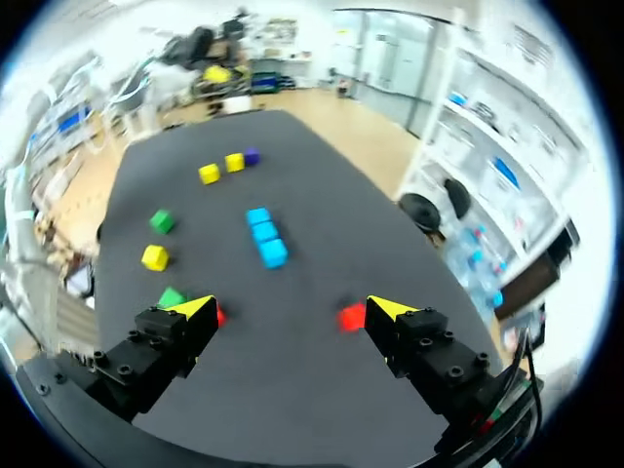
What's the z-distance of the yellow cube near (154,258) from the camera, in cm?

Around 26.9 cm

Find the distance between the blue cube near (274,253) and the camera. Measure in cm.

Around 31.0 cm

How wide does the hand have to open to take the blue cube near (274,253), in cm?

Around 3.7 cm

